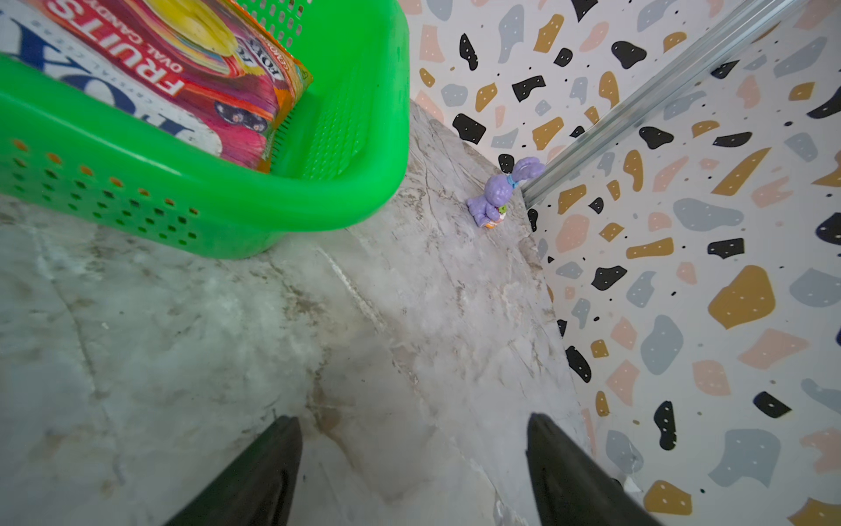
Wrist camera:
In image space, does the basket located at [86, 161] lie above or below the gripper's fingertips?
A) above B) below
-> A
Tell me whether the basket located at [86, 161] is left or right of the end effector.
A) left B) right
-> A
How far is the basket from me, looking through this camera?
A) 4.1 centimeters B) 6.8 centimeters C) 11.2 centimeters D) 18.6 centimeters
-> B
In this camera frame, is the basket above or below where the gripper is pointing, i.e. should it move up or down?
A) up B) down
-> A
